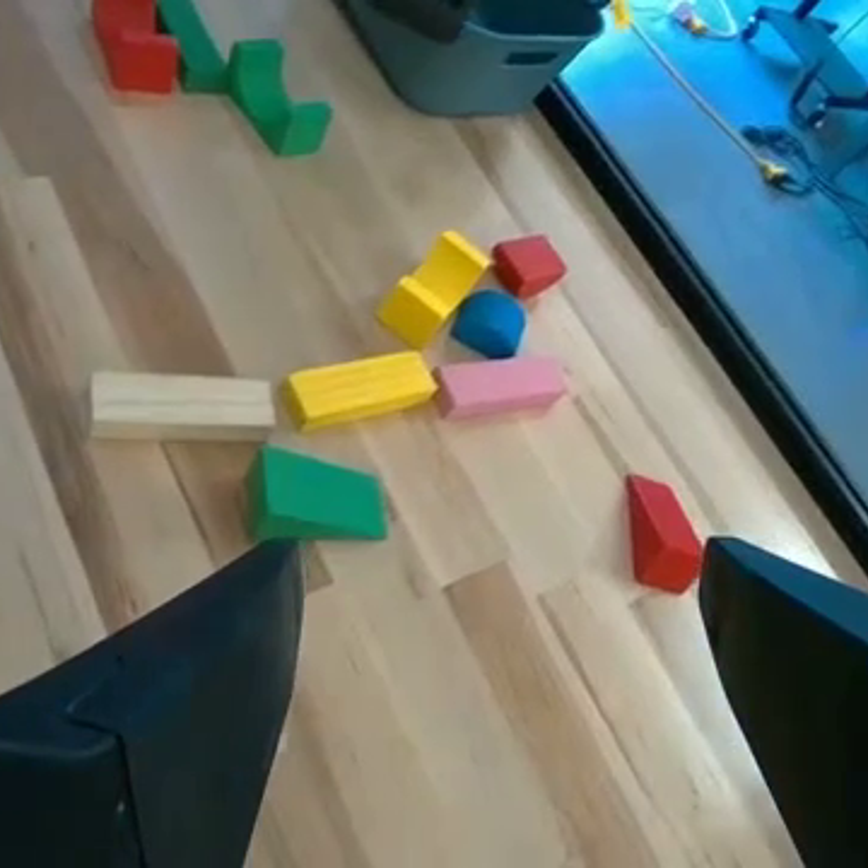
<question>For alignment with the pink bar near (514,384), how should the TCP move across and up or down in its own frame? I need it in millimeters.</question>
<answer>29 mm to the right / 63 mm down.</answer>
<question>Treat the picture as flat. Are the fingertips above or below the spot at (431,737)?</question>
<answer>Above.</answer>
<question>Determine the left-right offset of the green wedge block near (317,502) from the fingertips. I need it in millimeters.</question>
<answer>59 mm to the left.</answer>
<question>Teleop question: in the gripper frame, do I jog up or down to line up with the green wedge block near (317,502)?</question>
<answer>Down.</answer>
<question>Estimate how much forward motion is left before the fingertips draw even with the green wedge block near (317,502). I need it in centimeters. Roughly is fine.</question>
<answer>Approx. 19 cm.</answer>
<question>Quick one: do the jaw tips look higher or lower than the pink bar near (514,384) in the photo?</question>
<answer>Lower.</answer>
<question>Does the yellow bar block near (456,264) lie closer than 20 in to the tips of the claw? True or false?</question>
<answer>True.</answer>
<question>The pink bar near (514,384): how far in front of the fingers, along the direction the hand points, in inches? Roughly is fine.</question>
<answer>Approx. 12 in.</answer>
